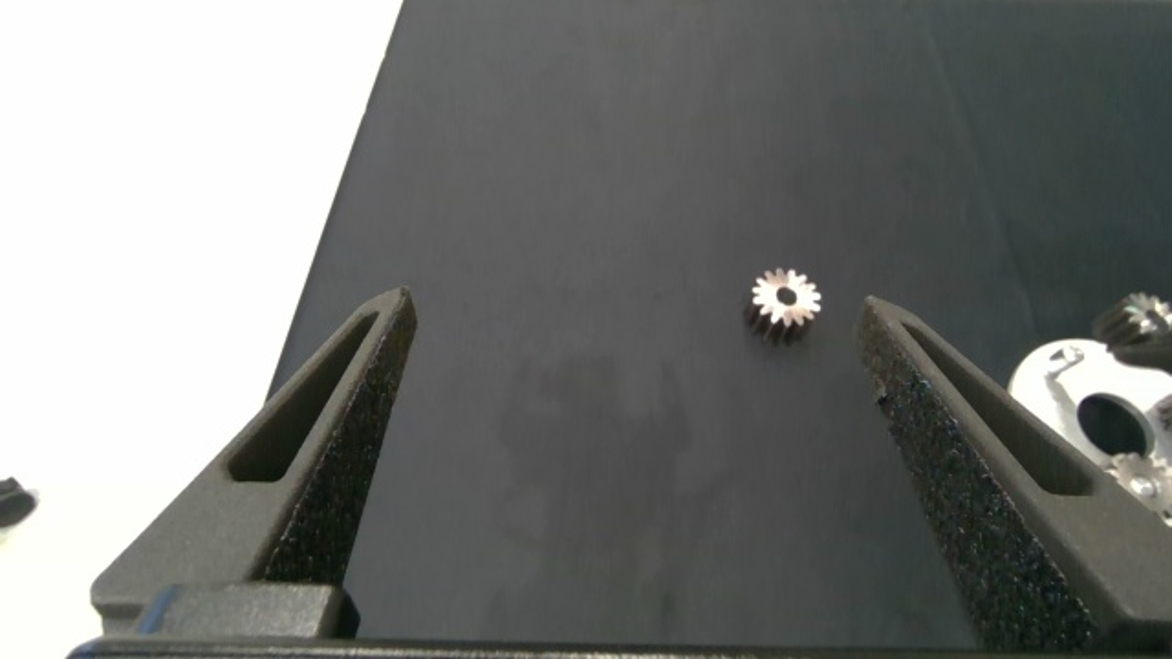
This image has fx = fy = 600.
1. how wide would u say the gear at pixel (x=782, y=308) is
about 2.1 inches
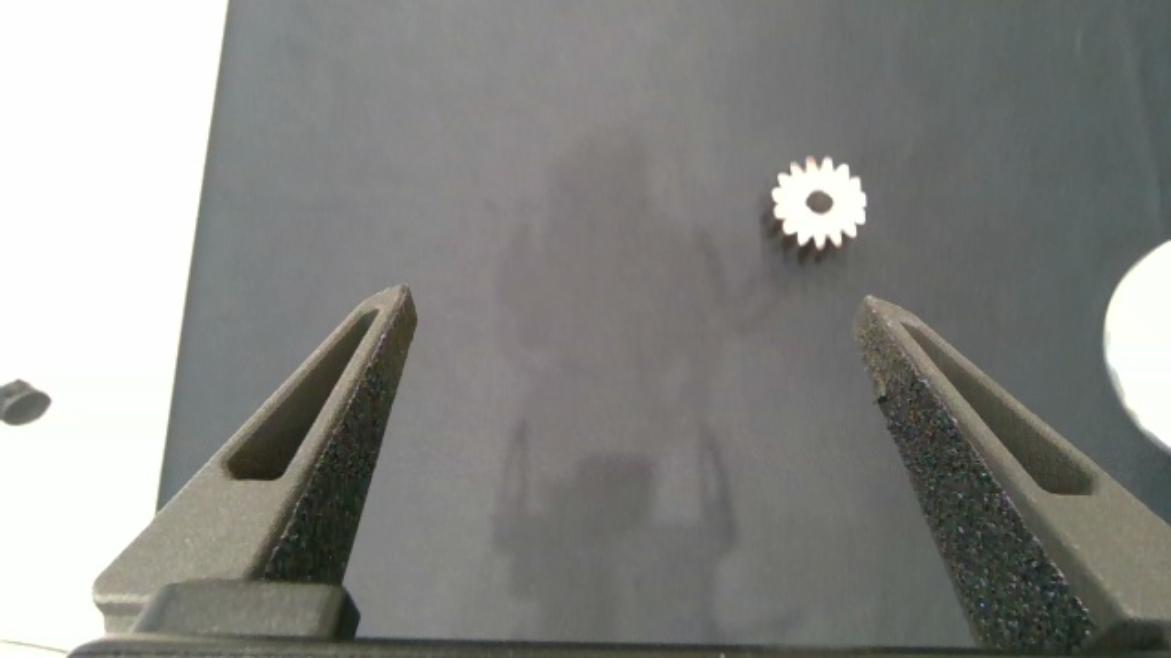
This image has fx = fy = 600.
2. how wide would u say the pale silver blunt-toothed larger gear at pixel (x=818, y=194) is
about 1.9 inches
